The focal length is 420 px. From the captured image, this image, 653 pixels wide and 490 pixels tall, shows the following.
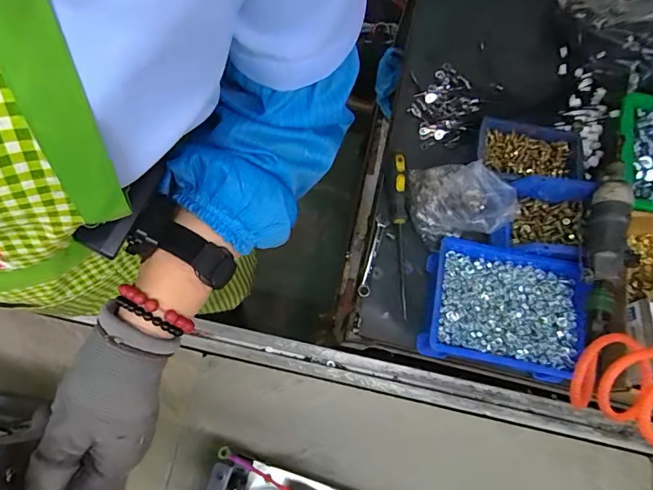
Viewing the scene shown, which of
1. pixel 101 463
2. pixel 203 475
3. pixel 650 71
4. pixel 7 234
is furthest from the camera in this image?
pixel 650 71

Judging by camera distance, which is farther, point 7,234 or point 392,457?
point 392,457

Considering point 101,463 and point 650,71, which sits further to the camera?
point 650,71

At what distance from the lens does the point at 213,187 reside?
0.274 m

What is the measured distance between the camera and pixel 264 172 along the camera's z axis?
283 mm

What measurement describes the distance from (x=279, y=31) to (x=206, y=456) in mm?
480

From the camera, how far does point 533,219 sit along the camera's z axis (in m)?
0.624

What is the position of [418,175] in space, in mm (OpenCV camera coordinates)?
(128, -96, 625)

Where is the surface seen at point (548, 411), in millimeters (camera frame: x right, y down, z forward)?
(290, 221, 573)

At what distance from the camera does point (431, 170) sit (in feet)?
2.037

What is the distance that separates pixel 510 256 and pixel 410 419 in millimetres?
248

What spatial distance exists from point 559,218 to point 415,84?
0.296 m

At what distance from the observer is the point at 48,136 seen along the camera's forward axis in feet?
0.517

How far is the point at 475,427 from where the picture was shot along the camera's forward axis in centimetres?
55.3

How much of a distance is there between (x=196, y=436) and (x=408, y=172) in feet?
1.520

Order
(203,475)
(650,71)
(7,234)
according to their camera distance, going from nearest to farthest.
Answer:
(7,234) → (203,475) → (650,71)

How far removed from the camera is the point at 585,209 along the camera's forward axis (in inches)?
23.54

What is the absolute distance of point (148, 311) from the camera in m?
0.255

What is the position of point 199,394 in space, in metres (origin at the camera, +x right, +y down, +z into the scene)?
(-0.166, 0.196, 0.528)

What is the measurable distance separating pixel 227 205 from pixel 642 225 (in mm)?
587

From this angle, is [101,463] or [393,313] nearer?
[101,463]

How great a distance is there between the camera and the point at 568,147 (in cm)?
64.1

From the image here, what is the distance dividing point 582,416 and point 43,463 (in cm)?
61.6
